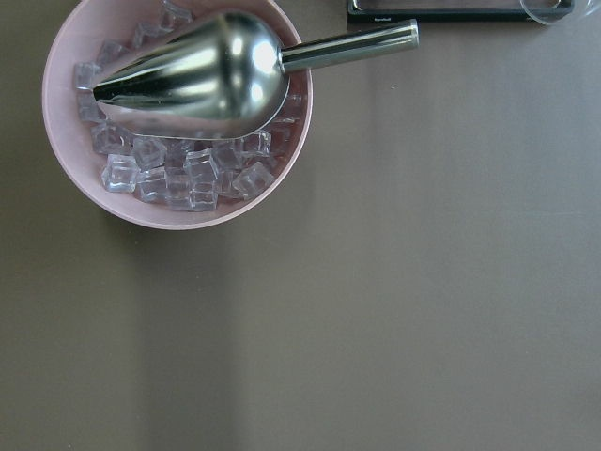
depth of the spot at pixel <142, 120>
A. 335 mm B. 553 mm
A. 335 mm
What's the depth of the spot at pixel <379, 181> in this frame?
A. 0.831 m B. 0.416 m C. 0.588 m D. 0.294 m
B. 0.416 m
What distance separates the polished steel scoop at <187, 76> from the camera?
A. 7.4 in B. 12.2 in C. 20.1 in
B. 12.2 in
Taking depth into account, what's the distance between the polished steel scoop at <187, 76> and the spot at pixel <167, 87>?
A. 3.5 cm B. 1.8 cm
B. 1.8 cm
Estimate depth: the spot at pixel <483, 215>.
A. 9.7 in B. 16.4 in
B. 16.4 in
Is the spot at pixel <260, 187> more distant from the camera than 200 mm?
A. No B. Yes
B. Yes
